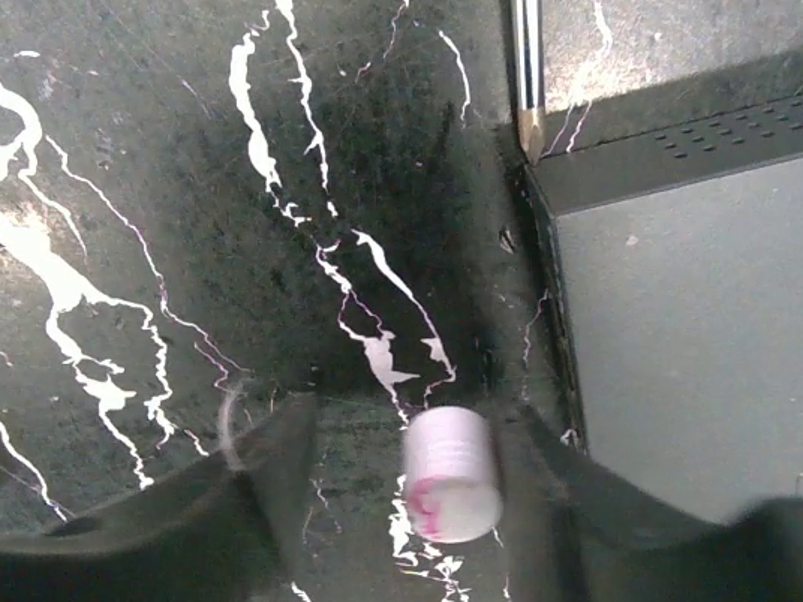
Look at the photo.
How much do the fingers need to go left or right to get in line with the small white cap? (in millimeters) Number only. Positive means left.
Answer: -10
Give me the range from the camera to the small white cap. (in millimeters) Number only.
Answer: 126
